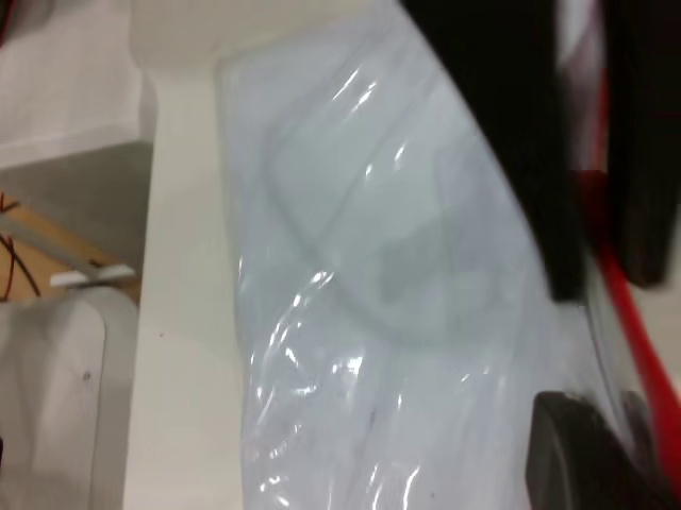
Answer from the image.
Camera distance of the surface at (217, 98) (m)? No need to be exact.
0.37
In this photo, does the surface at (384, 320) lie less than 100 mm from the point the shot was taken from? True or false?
false
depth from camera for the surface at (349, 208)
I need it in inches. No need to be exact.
13
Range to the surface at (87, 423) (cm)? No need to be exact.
72
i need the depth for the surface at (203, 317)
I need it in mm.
323
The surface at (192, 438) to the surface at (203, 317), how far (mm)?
58
